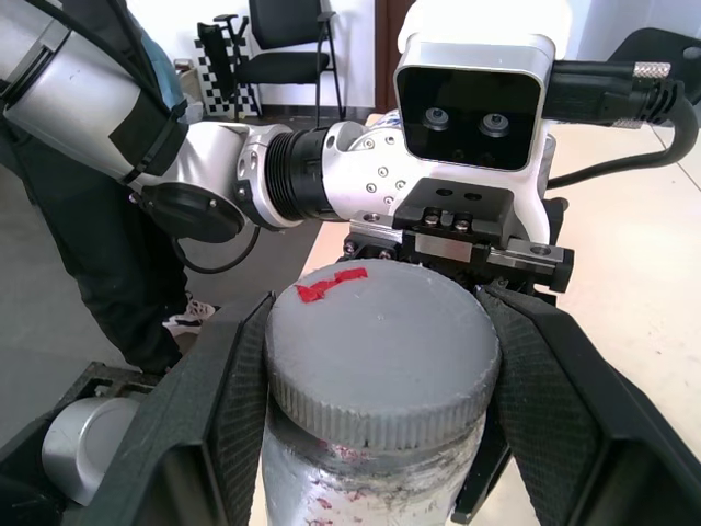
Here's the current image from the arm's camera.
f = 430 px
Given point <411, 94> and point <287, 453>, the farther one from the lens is point <411, 94>.
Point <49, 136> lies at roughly twenty-three centimetres from the camera.
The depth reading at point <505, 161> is fourteen centimetres.
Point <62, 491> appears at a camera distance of thirty-three centimetres.
